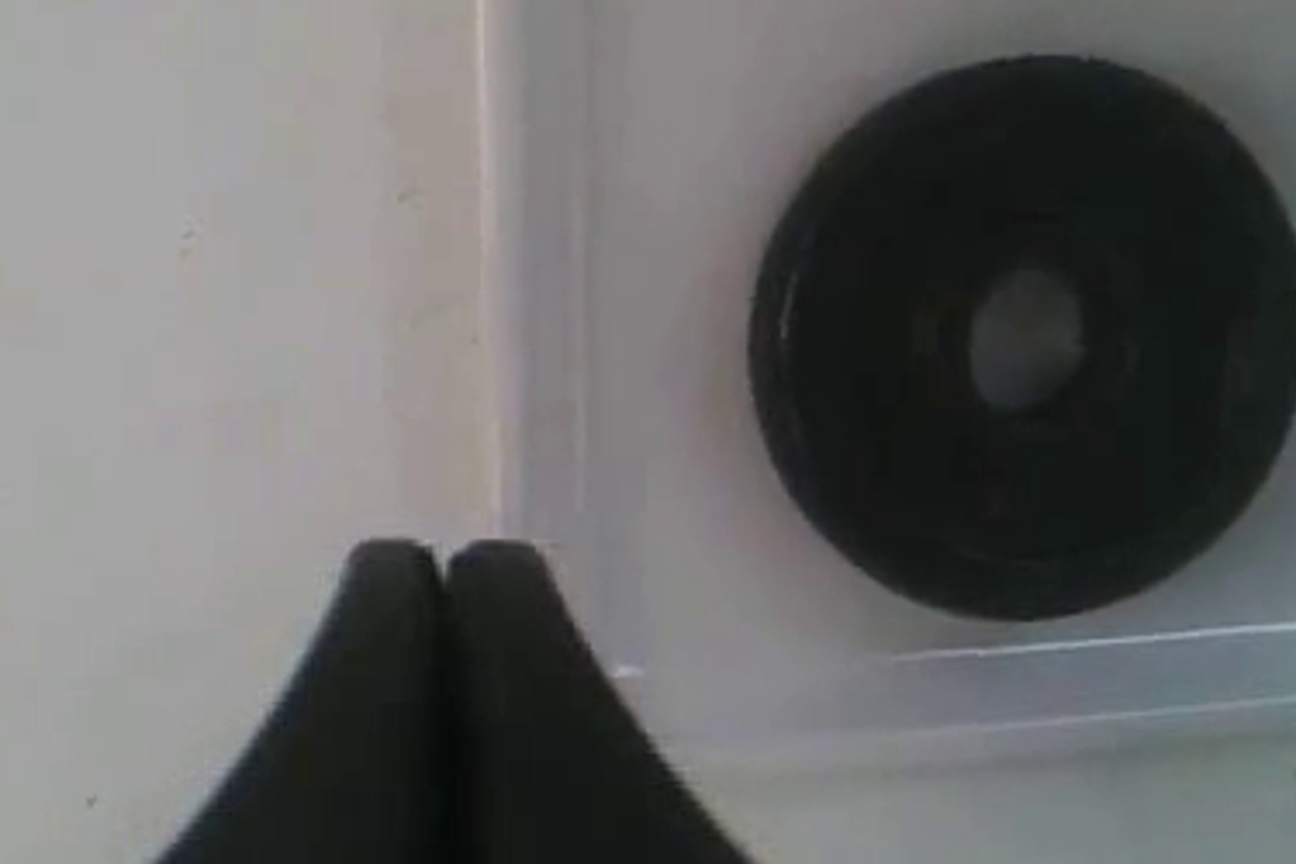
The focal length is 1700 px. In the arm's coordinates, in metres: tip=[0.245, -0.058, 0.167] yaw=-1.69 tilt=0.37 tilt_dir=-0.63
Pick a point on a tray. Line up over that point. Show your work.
Tray: pixel (516, 153)
Going straight down, the gripper lands at: (250, 377)
Offset right in the picture ≈ 0.043 m
Offset up in the picture ≈ 0.035 m
Picture right, in the arm's axes = (cos(yaw), sin(yaw)) = (cos(-1.69), sin(-1.69)) = (-0.119, -0.993)
Picture up, in the arm's axes = (-sin(yaw), cos(yaw)) = (0.993, -0.119)
Move = offset right * picture right + offset up * picture up = 0.043 * (-0.119, -0.993) + 0.035 * (0.993, -0.119) = (0.030, -0.047) m
Goal = tip + move = (0.245, -0.058) + (0.030, -0.047) = (0.275, -0.105) m
Length of the move = sqrt(0.030^2 + (-0.047)^2) = 0.056 m
Already lined up (within 0.02 m)? 0.056 >= 0.02, so no
